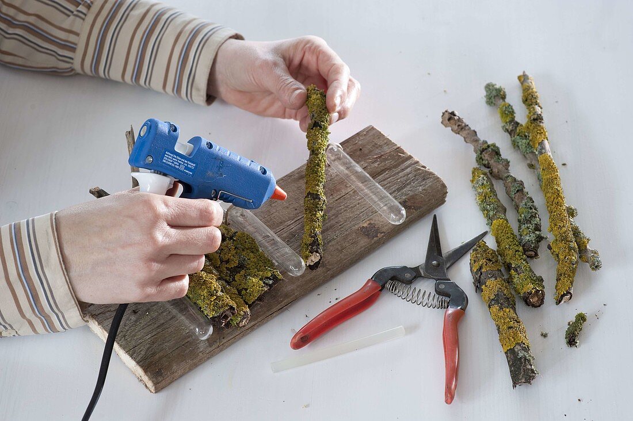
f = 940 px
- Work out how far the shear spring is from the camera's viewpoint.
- 30.3 in
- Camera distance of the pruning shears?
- 30.4 in
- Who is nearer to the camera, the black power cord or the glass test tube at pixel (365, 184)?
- the black power cord
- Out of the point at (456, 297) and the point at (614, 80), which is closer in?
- the point at (456, 297)
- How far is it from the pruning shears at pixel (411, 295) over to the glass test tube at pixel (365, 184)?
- 4.7 in
